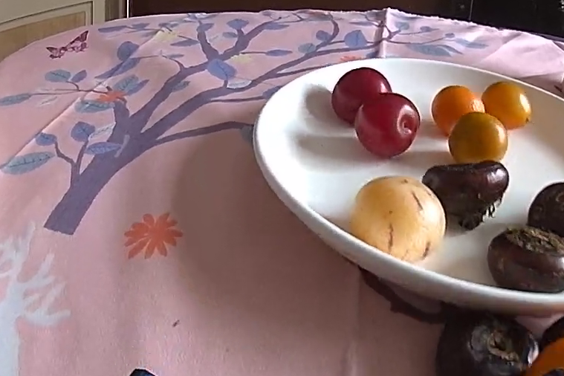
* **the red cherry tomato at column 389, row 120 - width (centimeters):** 3.7
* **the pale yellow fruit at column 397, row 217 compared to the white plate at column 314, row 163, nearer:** pale yellow fruit
